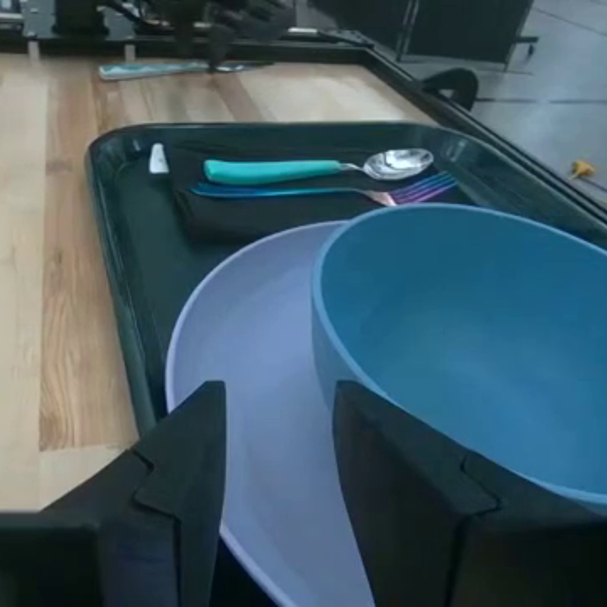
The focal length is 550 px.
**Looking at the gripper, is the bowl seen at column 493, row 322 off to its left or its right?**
Right

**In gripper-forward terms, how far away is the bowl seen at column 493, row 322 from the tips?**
About 16 cm

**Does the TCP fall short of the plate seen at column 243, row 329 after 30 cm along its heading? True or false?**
False

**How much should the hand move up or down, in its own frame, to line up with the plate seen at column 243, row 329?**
Down: 6 cm

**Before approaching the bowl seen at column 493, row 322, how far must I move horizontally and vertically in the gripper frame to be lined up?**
Right: 12 cm, down: 5 cm

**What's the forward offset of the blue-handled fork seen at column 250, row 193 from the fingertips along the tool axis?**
About 32 cm

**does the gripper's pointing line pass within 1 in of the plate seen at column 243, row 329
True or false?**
False

